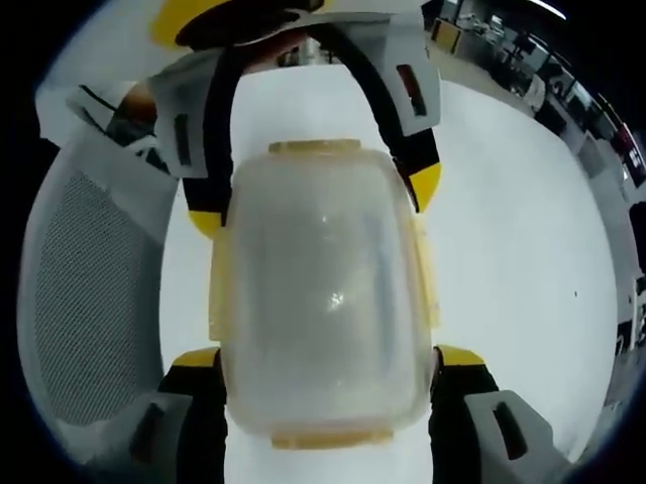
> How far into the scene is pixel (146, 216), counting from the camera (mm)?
About 174 mm from the camera.
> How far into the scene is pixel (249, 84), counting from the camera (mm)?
About 282 mm from the camera.
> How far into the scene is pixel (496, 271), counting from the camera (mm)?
About 175 mm from the camera.
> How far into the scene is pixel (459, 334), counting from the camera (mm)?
About 156 mm from the camera.
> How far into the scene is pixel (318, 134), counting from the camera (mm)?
About 227 mm from the camera.
